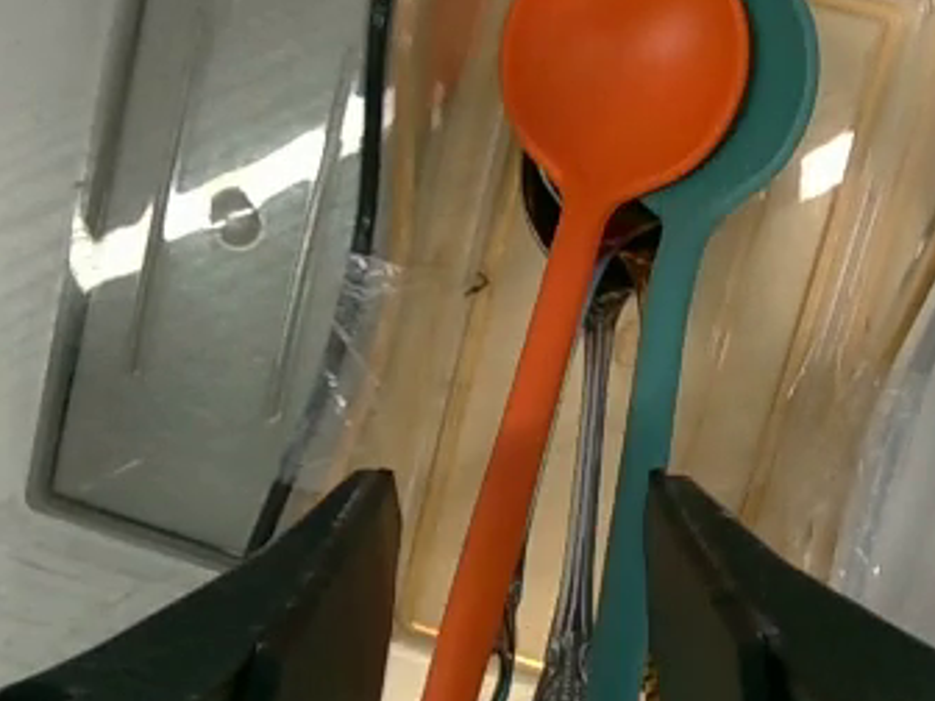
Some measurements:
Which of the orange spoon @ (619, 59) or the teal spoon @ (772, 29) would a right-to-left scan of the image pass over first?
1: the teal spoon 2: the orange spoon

1

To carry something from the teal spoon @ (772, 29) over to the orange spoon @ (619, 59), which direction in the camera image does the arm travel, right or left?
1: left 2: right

1

